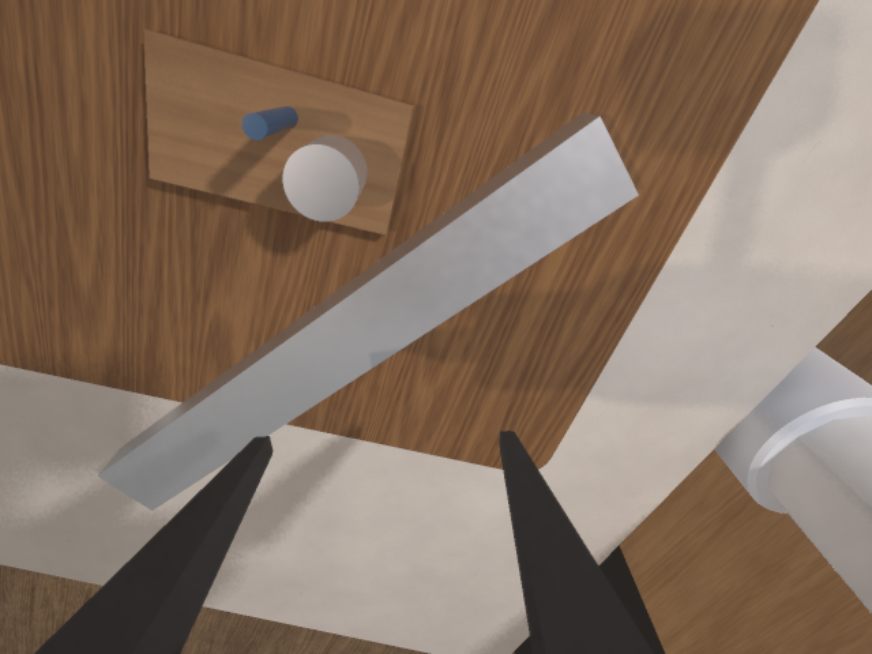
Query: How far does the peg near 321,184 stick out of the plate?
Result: 2.8 centimetres
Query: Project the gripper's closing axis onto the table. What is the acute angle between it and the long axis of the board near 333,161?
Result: 17°
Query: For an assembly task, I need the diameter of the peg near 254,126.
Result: 0.8 centimetres
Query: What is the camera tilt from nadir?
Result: 29°
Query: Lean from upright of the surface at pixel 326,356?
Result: 90°
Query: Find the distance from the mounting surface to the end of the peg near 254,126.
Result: 3.9 centimetres
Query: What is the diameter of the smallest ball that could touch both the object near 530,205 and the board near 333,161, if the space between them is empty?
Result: 0.9 centimetres
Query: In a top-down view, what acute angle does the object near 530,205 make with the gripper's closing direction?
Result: 34°
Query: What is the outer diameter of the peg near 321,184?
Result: 2.6 centimetres
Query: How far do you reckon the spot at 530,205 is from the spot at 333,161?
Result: 7.7 centimetres
